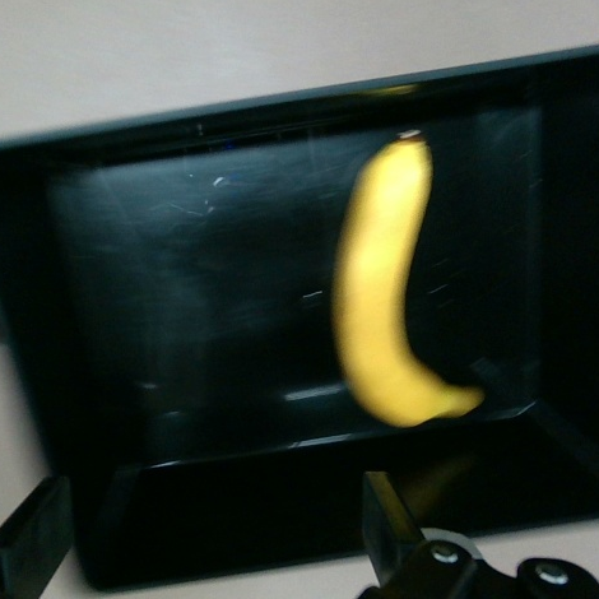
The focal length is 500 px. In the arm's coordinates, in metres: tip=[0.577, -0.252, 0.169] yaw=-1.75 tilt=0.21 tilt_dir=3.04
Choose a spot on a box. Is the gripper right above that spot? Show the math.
Box: at (32, 317)
Where the gripper would land: (231, 316)
Error right in the picture: about -0.102 m
Error up in the picture: about 0.025 m
Picture right, in the arm's axes = (cos(yaw), sin(yaw)) = (cos(-1.75), sin(-1.75)) = (-0.178, -0.984)
Picture up, in the arm's axes = (-sin(yaw), cos(yaw)) = (0.984, -0.178)
Move = error right * picture right + error up * picture up = -0.102 * (-0.178, -0.984) + 0.025 * (0.984, -0.178) = (0.043, 0.096) m
New position = tip + move = (0.577, -0.252) + (0.043, 0.096) = (0.620, -0.156) m
Length of the move = sqrt(0.043^2 + 0.096^2) = 0.105 m
Lined up (within 0.02 m)? 0.105 >= 0.02, so no
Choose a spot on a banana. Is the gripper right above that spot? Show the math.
Banana: at (382, 300)
Where the gripper would land: (231, 316)
Error right in the picture: about 0.090 m
Error up in the picture: about 0.021 m
Picture right, in the arm's axes = (cos(yaw), sin(yaw)) = (cos(-1.75), sin(-1.75)) = (-0.178, -0.984)
Picture up, in the arm's axes = (-sin(yaw), cos(yaw)) = (0.984, -0.178)
Move = error right * picture right + error up * picture up = 0.090 * (-0.178, -0.984) + 0.021 * (0.984, -0.178) = (0.005, -0.092) m
New position = tip + move = (0.577, -0.252) + (0.005, -0.092) = (0.582, -0.344) m
Length of the move = sqrt(0.005^2 + (-0.092)^2) = 0.092 m
Lined up (within 0.02 m)? 0.092 >= 0.02, so no
